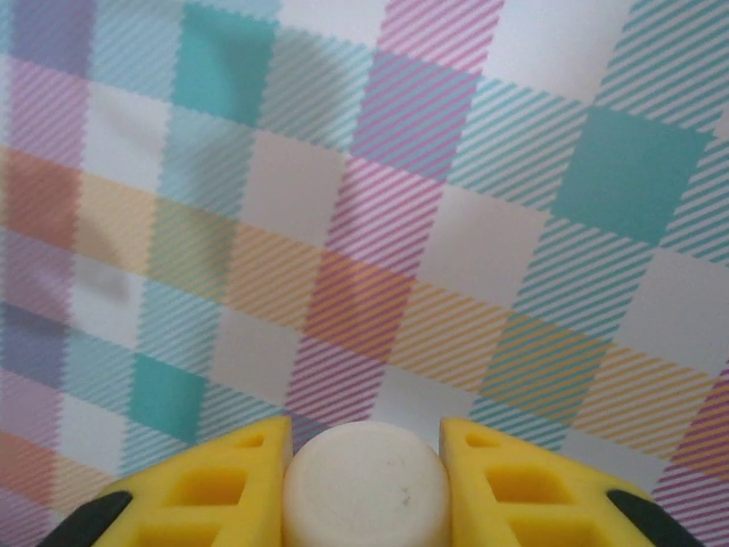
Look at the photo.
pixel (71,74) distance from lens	17in.
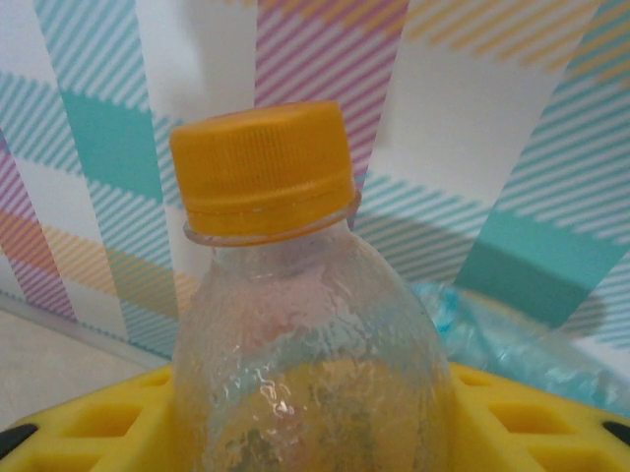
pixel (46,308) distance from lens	22in.
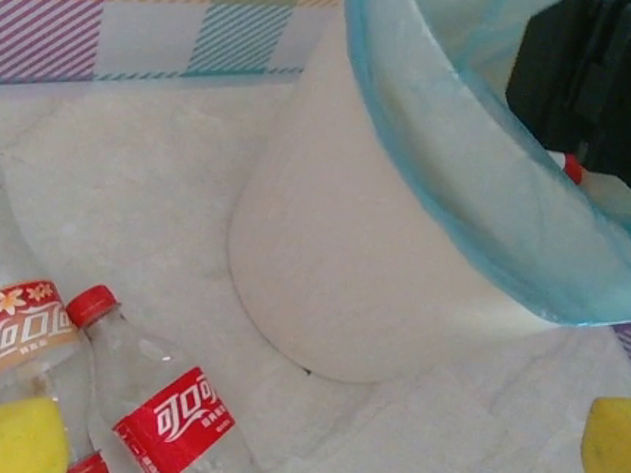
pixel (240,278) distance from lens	18in.
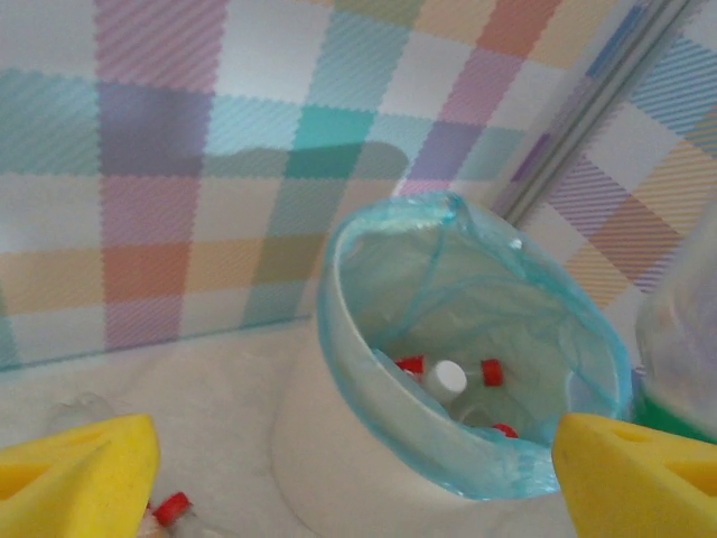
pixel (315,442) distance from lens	15in.
